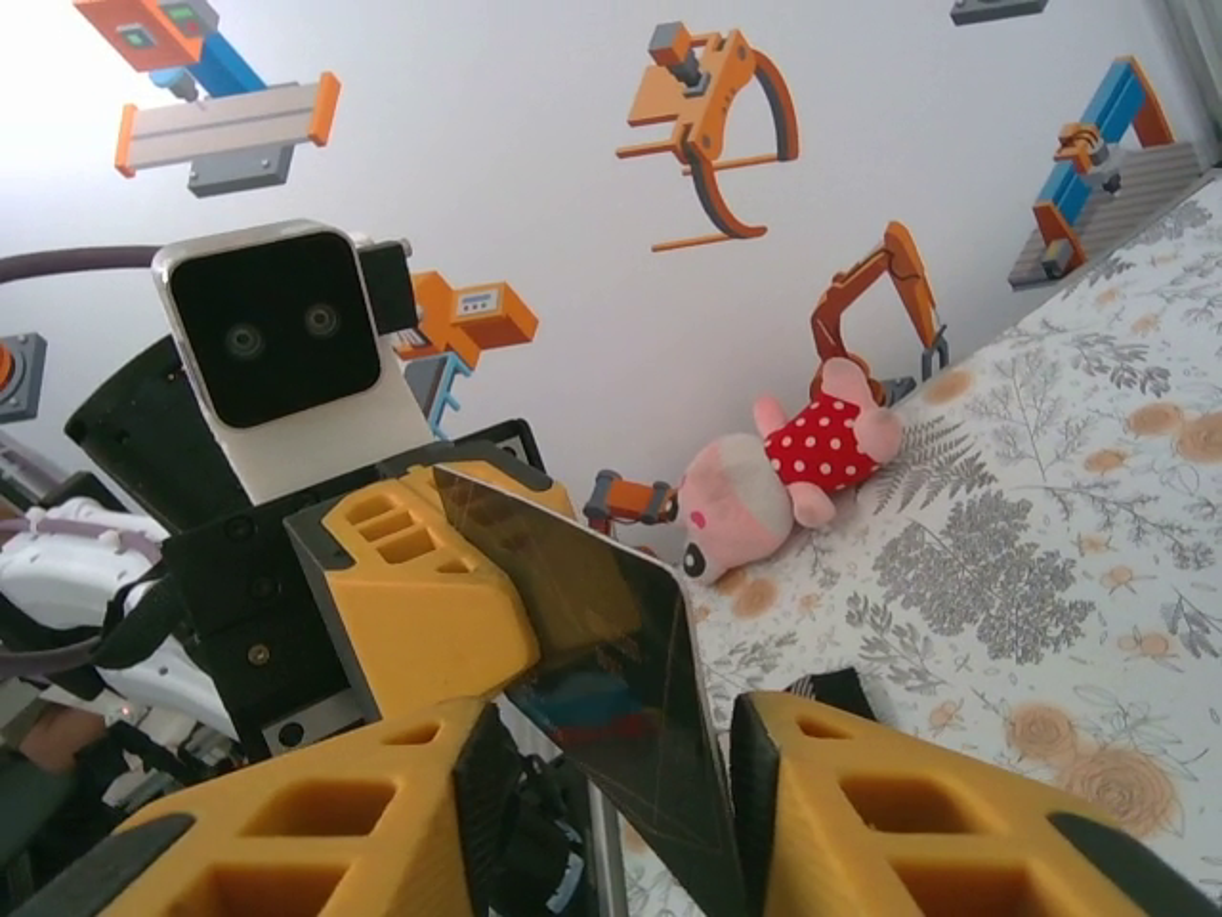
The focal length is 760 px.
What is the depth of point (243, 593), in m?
0.177
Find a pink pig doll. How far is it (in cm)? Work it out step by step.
Position in the image: (749, 486)
Endpoints: (684, 559), (869, 393)
Size in pixels = sqrt((869 - 684)**2 + (559 - 393)**2) = 249 px
Physical size ~ 19.9 cm
Distance = focal length * physical size / size in pixels = 760 * 19.9 / 249 = 60.7 cm
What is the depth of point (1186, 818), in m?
0.299
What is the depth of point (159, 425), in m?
0.233
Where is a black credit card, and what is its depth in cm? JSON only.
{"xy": [613, 688], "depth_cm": 9.9}
